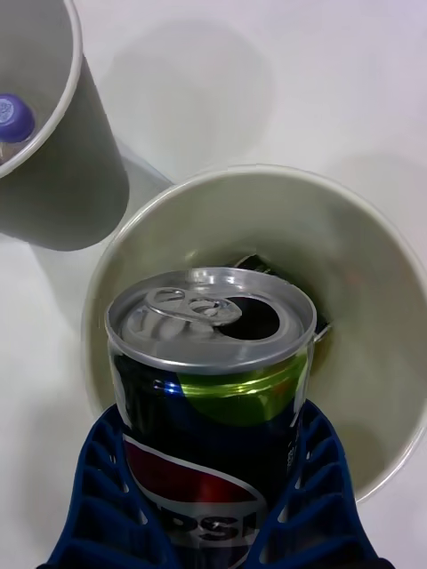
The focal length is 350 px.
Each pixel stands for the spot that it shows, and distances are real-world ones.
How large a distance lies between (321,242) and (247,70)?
0.341 meters

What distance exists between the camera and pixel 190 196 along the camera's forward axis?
0.224m

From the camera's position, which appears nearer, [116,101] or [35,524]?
[35,524]

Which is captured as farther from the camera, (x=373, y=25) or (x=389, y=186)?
(x=373, y=25)

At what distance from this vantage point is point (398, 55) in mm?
476

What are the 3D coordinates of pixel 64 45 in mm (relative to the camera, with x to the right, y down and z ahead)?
(-111, -184, 262)

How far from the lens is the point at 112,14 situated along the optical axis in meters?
0.499

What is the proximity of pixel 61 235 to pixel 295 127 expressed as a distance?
0.329m

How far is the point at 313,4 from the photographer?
19.34 inches

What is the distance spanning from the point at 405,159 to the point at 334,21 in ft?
0.737

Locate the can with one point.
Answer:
(214,400)

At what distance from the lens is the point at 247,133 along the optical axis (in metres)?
0.466

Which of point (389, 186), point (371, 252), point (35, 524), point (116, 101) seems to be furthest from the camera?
point (116, 101)

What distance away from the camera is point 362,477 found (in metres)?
0.203

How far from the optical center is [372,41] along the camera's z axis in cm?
48.1

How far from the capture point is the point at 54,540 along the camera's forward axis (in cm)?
38.8

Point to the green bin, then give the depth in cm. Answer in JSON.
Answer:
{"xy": [390, 356], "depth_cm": 24.5}

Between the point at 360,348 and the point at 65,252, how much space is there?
36.0cm

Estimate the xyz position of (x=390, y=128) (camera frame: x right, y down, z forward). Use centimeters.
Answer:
(24.1, -21.1, 46.0)
